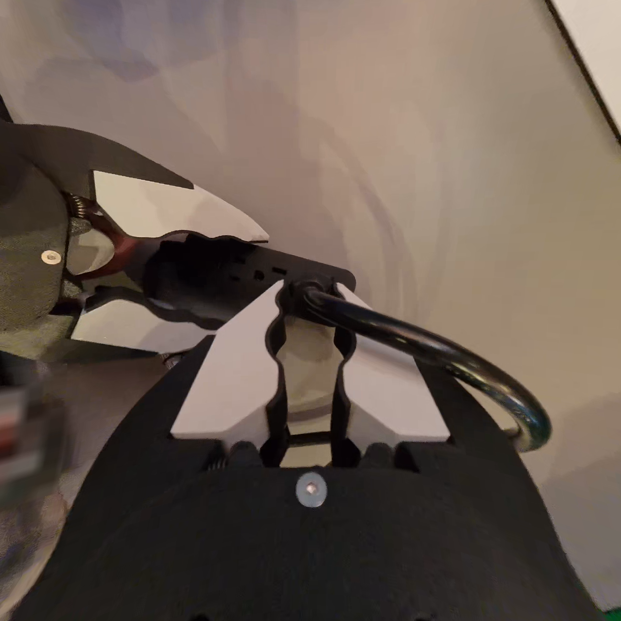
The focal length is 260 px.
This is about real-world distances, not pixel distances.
what is distance between the point at <488, 490> and the point at <519, 313>
About 0.162m apart.
For this photo, is the point at <570, 205> or the point at <208, 441> closer to the camera?
The closer one is the point at <208, 441>.
Say which is nearer to the lens: the point at <147, 197> or the point at <342, 262>.
It looks like the point at <147, 197> is nearer.
In this picture, how far from the camera is the point at <488, 490>?
I'd say 0.053m.
Report the depth value at the point at <519, 313>.
Depth: 0.173m.
Let me know the depth of the point at <153, 353>.
Around 0.150m.
Quick check: how far is the point at <570, 205> from the point at <147, 197>?
Approximately 0.246m.
